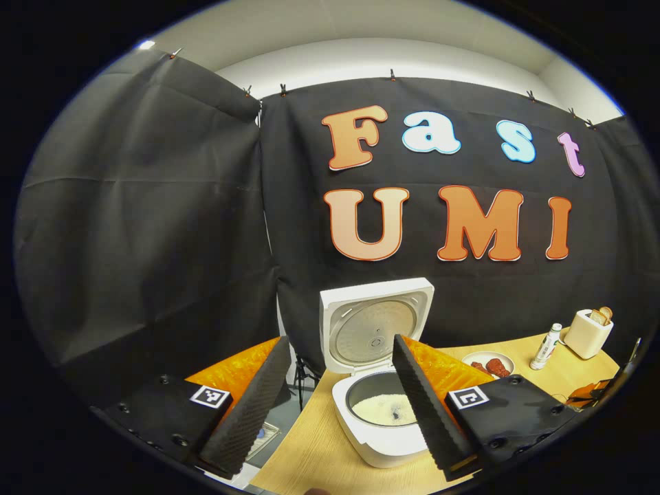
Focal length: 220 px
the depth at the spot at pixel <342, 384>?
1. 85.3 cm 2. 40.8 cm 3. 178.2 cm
2
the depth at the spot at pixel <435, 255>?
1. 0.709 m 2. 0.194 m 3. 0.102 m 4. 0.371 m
1
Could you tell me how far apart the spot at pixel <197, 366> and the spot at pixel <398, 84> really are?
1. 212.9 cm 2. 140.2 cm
2
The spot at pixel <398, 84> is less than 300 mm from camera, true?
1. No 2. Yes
1
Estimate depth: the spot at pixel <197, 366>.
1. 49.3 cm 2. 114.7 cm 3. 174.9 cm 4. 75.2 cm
1
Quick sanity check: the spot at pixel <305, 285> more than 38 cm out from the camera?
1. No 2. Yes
2
